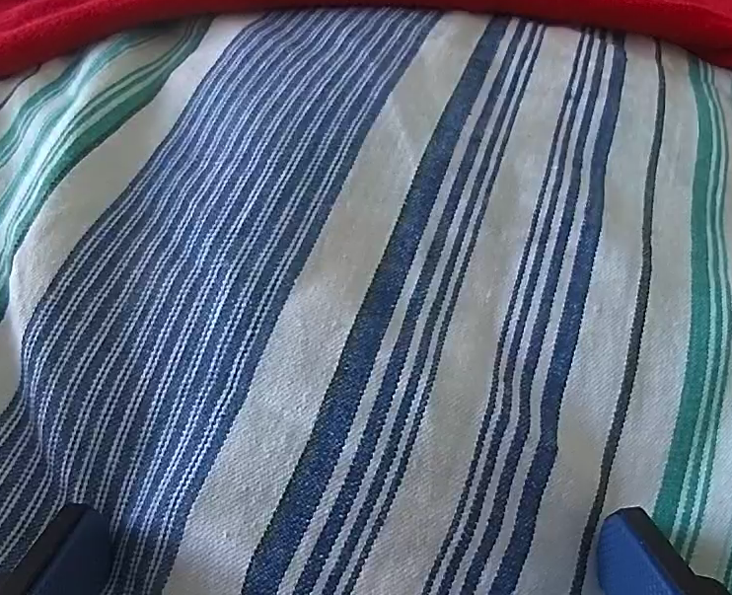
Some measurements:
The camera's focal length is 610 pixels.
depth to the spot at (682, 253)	5.2 in.
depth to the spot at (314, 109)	5.8 in.
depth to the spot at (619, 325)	4.7 in.
